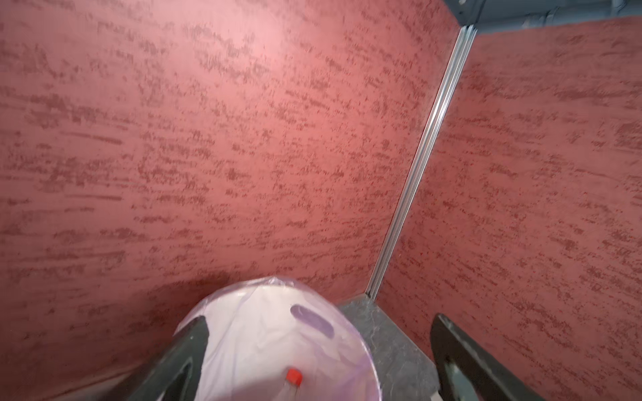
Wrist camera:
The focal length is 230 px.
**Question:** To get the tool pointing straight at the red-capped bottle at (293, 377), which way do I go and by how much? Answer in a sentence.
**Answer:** Relative to where the gripper currently aims, the red-capped bottle at (293, 377) lies 43 mm left and 374 mm down.

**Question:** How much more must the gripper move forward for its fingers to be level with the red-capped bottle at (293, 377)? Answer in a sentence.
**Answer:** The forward offset of the red-capped bottle at (293, 377) from the gripper's fingertips along the gripper's axis is 174 mm.

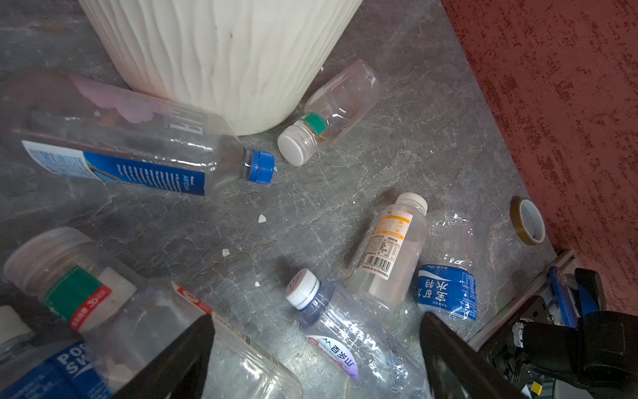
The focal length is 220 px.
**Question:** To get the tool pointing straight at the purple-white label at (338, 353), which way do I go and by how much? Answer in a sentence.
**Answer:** Relative to where the gripper currently aims, the purple-white label at (338, 353) lies 21 mm right and 115 mm down.

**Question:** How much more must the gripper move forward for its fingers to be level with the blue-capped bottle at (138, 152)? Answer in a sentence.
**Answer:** The forward offset of the blue-capped bottle at (138, 152) from the gripper's fingertips along the gripper's axis is 99 mm.

